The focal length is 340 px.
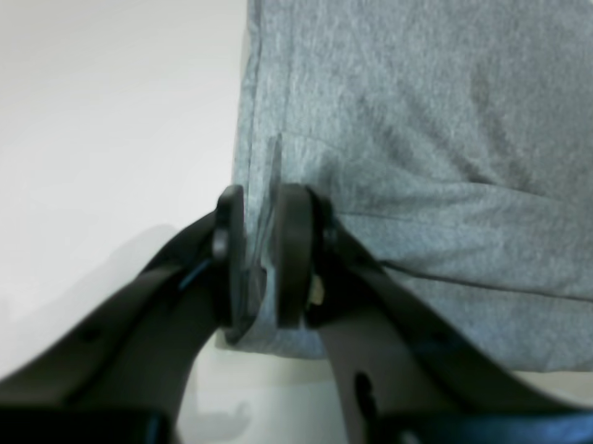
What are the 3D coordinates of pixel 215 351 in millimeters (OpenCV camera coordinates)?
(-40, 63, 161)

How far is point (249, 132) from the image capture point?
181mm

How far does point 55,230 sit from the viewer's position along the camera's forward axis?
0.142 metres

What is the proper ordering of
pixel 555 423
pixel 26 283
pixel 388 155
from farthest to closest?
pixel 388 155, pixel 26 283, pixel 555 423

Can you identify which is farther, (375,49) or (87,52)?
(375,49)

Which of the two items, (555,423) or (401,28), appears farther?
(401,28)

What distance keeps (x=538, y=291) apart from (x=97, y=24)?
31.1 cm

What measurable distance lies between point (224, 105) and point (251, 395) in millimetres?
149

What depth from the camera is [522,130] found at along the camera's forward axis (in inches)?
10.17

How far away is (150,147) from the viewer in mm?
160

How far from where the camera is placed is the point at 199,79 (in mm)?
172

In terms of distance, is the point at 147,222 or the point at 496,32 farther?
the point at 496,32

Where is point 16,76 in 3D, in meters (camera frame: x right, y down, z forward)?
(-0.126, -0.066, 0.143)

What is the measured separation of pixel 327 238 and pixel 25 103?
0.152 m

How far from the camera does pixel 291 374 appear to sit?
0.172 meters

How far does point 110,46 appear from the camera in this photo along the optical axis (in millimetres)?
158

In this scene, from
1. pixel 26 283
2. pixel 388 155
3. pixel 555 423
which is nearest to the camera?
pixel 555 423

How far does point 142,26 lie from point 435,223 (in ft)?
0.646

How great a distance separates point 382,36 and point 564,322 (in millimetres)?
234

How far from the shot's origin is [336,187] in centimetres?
19.3

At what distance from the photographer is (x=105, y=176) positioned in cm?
15.2

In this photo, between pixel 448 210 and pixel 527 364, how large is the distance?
0.116 metres

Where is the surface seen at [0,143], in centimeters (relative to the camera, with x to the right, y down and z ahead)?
(-13.0, -3.5, 13.8)
